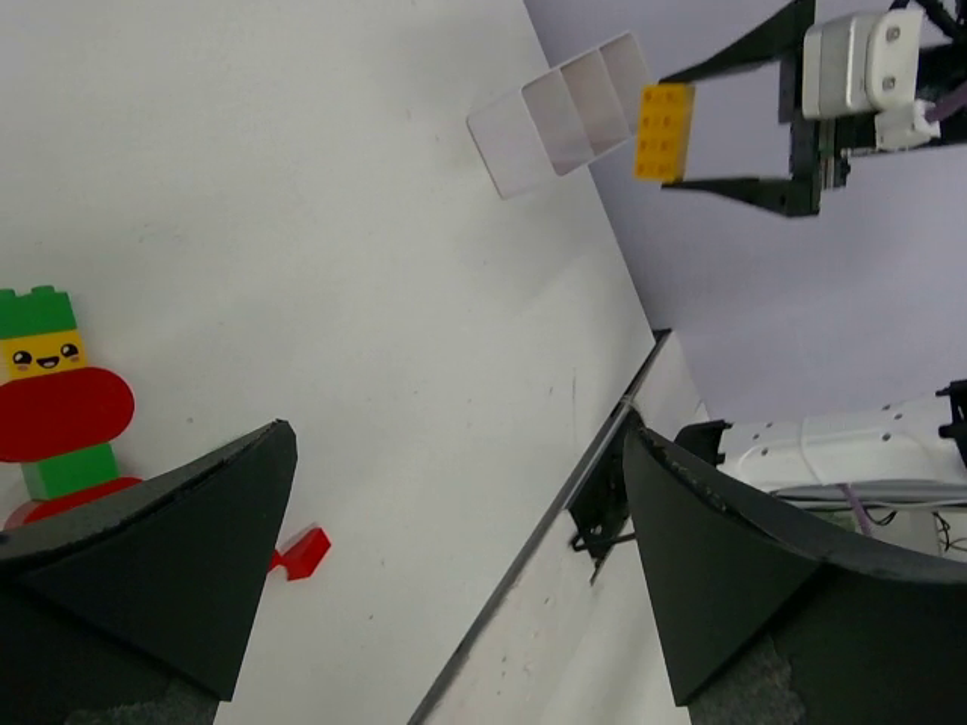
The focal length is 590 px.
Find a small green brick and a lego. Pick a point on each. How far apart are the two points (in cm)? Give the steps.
Small green brick: pixel (65, 475), depth ~ 27.6 cm
Lego: pixel (662, 124), depth ~ 41.6 cm
Difference in the image plane ~ 39.3 cm
Depth difference = 41.6 - 27.6 = 14.0 cm
Straight-line distance = sqrt(difference in the image plane**2 + depth difference**2) = sqrt(39.3**2 + 14.0**2) = 41.7 cm
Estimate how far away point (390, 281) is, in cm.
48.8
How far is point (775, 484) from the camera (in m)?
0.564
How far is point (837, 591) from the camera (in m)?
0.060
